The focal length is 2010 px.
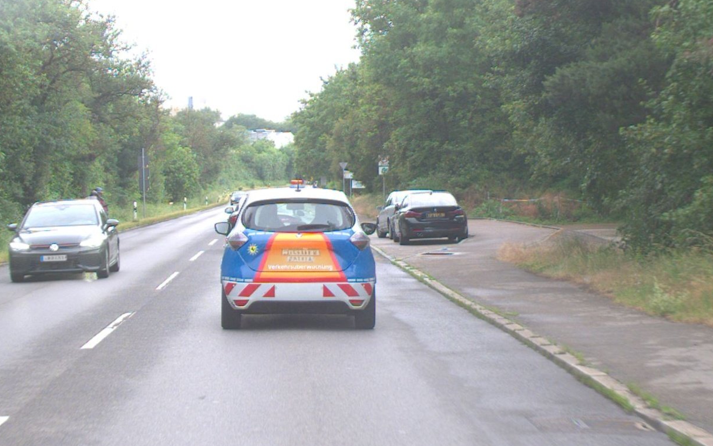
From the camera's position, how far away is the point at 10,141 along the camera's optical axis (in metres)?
53.9

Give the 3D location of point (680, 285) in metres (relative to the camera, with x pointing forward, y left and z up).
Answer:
(24.62, -3.95, -0.76)

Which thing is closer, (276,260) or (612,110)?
(276,260)

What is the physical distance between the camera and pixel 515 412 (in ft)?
47.0

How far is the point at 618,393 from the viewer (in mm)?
15339

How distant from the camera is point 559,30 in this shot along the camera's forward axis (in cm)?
3327

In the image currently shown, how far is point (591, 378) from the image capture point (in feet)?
54.6

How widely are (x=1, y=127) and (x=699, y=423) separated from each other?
44751mm

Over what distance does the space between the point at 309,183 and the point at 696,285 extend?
4.86m

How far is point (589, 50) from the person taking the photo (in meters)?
33.5

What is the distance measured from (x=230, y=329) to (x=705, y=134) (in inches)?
334

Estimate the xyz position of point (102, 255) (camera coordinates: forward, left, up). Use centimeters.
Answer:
(3675, 465, -60)

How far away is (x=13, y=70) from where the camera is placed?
57.3m

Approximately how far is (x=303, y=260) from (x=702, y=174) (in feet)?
35.6

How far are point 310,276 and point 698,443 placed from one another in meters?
9.10

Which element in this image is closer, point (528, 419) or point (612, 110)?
point (528, 419)

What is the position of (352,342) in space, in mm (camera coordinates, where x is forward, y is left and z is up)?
(20114, 43, -1186)

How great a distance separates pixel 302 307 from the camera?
21.0 m

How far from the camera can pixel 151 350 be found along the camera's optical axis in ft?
61.8

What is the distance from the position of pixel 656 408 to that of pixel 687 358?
10.0ft

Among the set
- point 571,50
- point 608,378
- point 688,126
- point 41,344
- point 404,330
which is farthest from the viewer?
point 571,50

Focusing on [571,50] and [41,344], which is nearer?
[41,344]

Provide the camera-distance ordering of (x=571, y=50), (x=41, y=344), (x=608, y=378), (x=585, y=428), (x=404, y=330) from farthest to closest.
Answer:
(x=571, y=50)
(x=404, y=330)
(x=41, y=344)
(x=608, y=378)
(x=585, y=428)
